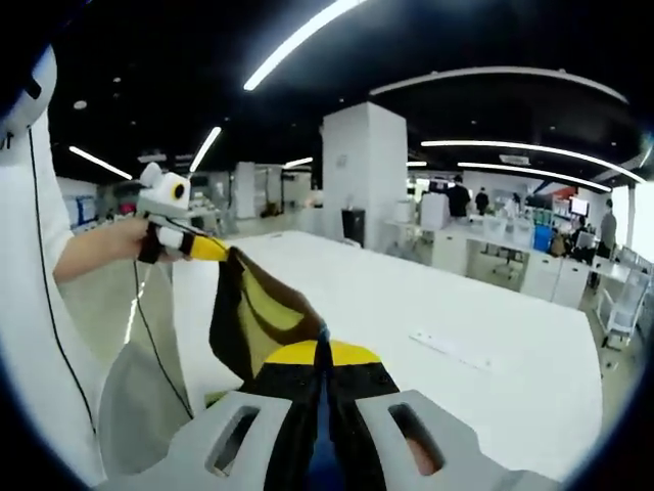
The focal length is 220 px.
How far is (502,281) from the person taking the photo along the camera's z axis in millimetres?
2376

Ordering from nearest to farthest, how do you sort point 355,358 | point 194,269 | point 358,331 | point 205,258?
1. point 355,358
2. point 205,258
3. point 358,331
4. point 194,269

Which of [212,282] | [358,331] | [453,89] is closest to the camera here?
[358,331]

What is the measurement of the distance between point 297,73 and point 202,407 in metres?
3.263

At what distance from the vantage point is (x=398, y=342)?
529mm

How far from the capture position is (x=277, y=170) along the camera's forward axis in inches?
228.07

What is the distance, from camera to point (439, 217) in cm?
225.0

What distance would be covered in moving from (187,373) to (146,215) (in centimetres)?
38.1

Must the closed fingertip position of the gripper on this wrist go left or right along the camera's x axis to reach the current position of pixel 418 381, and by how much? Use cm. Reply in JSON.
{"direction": "right", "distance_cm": 20.1}

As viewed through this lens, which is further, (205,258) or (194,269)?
(194,269)

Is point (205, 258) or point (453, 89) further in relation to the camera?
point (453, 89)

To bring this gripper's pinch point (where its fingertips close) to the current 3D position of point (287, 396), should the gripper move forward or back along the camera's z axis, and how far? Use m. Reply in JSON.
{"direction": "back", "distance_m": 0.068}

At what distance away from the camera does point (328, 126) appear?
10.959ft

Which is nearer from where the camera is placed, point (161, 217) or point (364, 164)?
point (161, 217)

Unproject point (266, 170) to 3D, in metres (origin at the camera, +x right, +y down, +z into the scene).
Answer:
(-1.618, -2.140, 5.746)

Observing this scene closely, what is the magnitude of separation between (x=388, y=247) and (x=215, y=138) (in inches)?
169.23

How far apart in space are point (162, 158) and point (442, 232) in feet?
21.807

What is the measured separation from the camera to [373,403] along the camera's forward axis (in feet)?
0.177

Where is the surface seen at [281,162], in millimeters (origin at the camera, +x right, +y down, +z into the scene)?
(-1179, -2362, 5732)

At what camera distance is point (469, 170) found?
17.638 ft

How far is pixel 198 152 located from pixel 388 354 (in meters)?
6.097

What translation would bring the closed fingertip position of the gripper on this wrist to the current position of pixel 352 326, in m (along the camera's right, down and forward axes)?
(0.075, 0.188, 0.489)

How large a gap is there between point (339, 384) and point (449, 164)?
7.102 m

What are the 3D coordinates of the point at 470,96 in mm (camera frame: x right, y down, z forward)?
(2205, -2234, 2091)

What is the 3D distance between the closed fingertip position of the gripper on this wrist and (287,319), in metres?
0.046

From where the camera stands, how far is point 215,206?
17.471ft

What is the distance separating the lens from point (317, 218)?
368.9 cm
